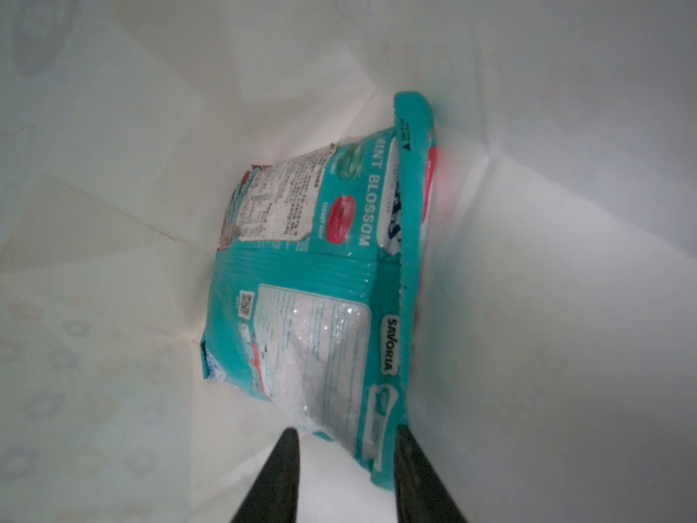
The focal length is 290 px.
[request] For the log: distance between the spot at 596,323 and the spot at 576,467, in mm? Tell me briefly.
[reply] distance from the spot at 596,323 to the spot at 576,467 is roughly 50 mm
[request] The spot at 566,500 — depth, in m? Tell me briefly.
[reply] Along the camera's viewing axis, the spot at 566,500 is 0.106 m out.
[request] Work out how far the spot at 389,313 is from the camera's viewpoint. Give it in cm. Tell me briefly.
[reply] The spot at 389,313 sits 10.9 cm from the camera.
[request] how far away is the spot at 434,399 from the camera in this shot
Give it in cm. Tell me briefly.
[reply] The spot at 434,399 appears at a camera distance of 13.3 cm.
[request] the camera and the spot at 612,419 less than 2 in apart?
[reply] no
